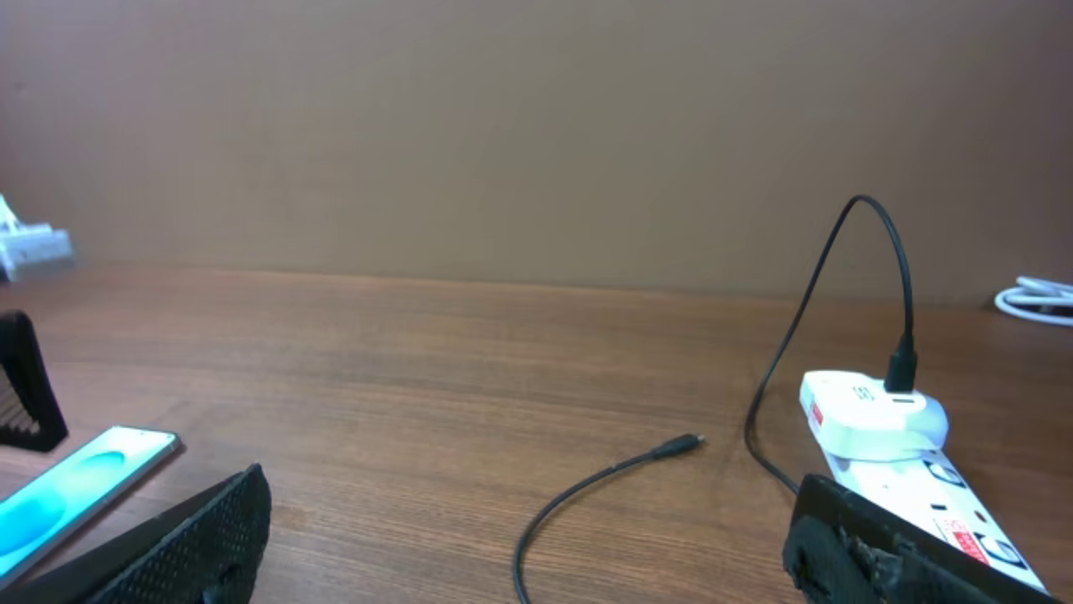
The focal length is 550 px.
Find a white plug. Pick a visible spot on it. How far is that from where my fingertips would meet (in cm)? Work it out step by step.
Where the fingertips would meet: at (530, 500), depth: about 9.5 cm
White plug: at (874, 425), depth: about 31.2 cm
Forward = object depth - fingertip depth = 31.2 - 9.5 = 21.7 cm
Right of the fingertips: about 19.9 cm
Down from the fingertips: about 3.7 cm
Distance = sqrt(forward^2 + right^2 + down^2) = sqrt(21.7^2 + 19.9^2 + 3.7^2) = 29.7 cm
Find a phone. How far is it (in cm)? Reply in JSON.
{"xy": [57, 502], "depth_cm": 34.9}
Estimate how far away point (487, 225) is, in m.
0.641
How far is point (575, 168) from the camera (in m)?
0.589
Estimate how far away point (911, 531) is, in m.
0.071
